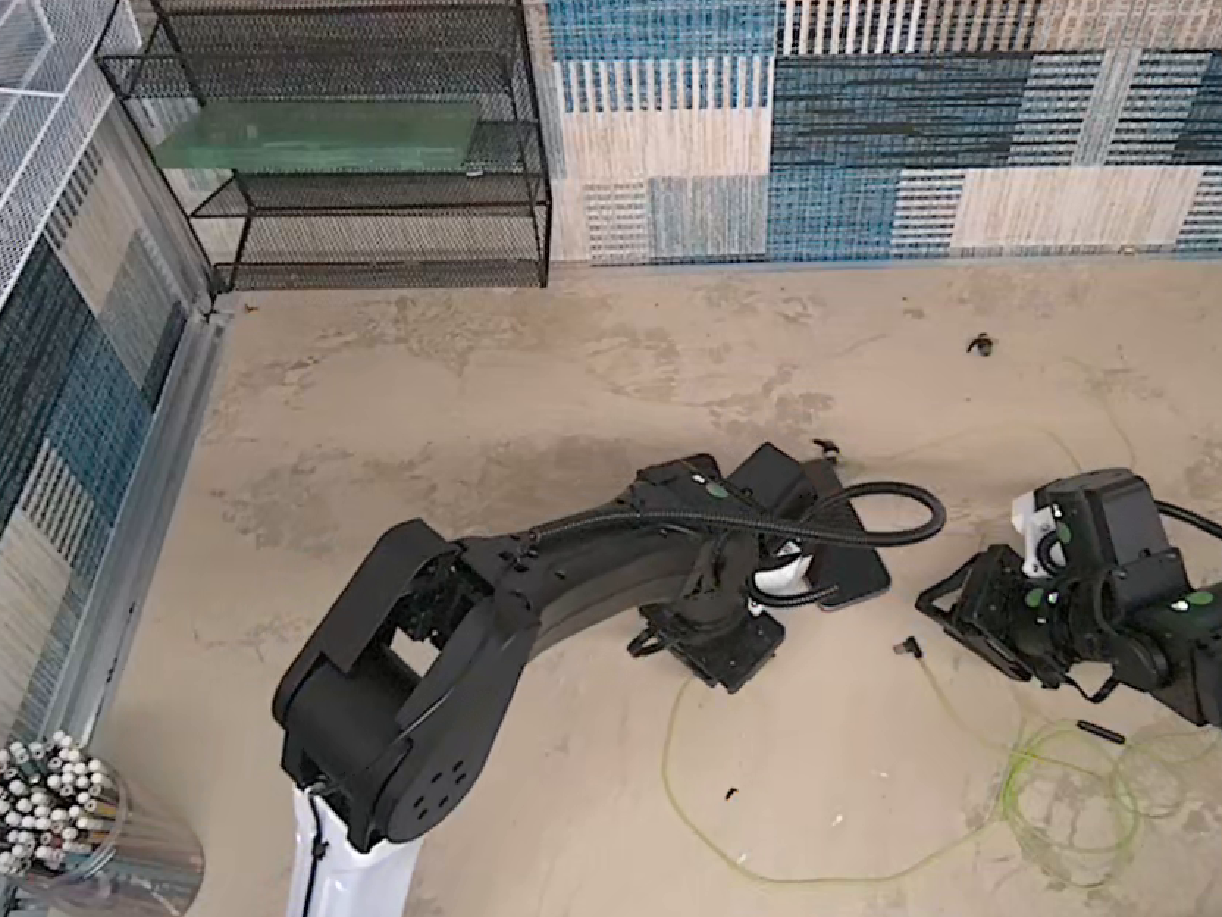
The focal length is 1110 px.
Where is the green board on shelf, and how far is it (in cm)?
(193, 135), 103.1 cm
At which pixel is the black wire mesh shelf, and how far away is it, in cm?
(342, 122), 108.3 cm
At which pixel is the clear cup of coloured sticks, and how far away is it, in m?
(46, 813), 0.683 m
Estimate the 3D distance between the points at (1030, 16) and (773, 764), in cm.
71.5
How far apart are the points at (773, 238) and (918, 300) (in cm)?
17.6
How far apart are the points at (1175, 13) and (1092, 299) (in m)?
0.306
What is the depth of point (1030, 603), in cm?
78.2
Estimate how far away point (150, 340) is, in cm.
118.1
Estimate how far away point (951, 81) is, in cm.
110.6
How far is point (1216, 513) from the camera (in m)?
1.039
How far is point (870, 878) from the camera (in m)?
0.836
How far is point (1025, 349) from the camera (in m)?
1.173
